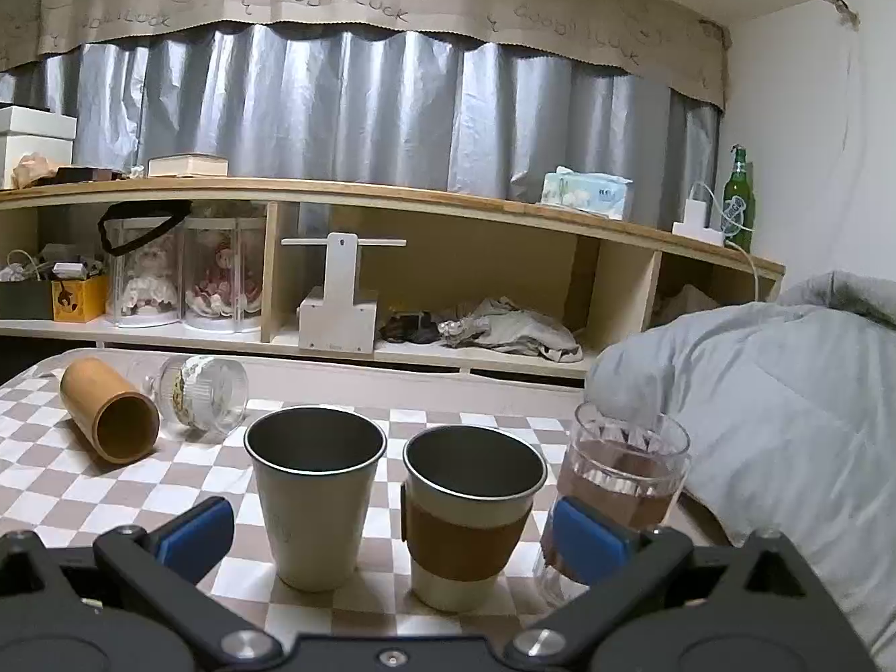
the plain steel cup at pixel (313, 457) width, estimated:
6.6 cm.
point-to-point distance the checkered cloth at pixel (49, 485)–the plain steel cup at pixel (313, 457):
25.4 cm.
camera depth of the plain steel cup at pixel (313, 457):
32.2 cm.
